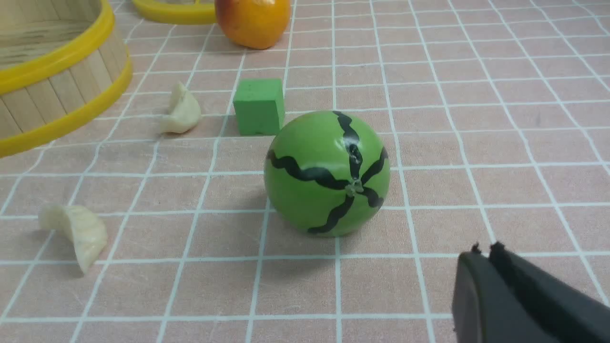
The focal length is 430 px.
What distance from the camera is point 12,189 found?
32.8 centimetres

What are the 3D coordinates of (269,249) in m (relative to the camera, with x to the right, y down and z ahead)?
(-0.028, 0.045, 0.273)

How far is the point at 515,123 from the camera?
35.0cm

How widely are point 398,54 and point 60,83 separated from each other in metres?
0.311

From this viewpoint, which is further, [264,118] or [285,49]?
[285,49]

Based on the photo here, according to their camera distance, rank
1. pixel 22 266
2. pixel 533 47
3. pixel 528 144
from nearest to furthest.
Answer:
pixel 22 266
pixel 528 144
pixel 533 47

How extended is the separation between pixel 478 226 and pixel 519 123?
12.2cm

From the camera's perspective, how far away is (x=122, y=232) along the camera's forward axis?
0.954 feet

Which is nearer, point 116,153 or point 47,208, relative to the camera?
point 47,208

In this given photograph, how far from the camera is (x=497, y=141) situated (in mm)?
335

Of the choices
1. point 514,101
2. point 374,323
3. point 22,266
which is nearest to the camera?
point 374,323

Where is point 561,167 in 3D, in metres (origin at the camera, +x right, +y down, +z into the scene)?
(0.176, -0.009, 0.310)

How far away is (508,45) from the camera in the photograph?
44.3 centimetres

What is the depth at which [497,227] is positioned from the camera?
0.275 m

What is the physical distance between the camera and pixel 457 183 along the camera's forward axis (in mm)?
305

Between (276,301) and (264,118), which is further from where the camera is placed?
(264,118)

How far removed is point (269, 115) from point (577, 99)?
261 mm

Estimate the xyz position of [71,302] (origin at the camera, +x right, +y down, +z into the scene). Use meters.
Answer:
(-0.142, 0.072, 0.254)

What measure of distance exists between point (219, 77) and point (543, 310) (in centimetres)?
39.8

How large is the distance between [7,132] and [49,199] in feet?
0.259

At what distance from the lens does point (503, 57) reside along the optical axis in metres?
0.426

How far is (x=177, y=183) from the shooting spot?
32.3cm

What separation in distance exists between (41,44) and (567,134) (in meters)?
0.503
